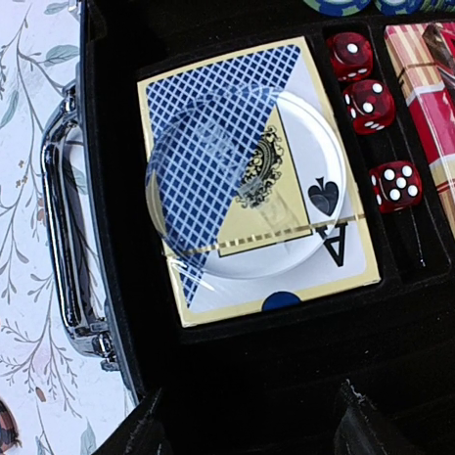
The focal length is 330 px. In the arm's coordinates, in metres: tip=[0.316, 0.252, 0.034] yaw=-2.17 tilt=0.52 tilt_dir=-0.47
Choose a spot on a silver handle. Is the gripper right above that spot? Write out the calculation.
Silver handle: pixel (83, 322)
Going straight down, the gripper lands at: (257, 380)
Gap right in the image ~ -0.074 m
Gap up in the image ~ 0.018 m
Image right, in the arm's axes = (cos(yaw), sin(yaw)) = (cos(-2.17), sin(-2.17)) = (-0.564, -0.826)
Image up, in the arm's axes = (-sin(yaw), cos(yaw)) = (0.826, -0.564)
Move = gap right * image right + gap up * image up = -0.074 * (-0.564, -0.826) + 0.018 * (0.826, -0.564) = (0.057, 0.051) m
Goal = tip + move = (0.316, 0.252) + (0.057, 0.051) = (0.373, 0.303) m
Distance to move = sqrt(0.057**2 + 0.051**2) = 0.076 m
Lined up (within 0.02 m)? 0.076 >= 0.02, so no
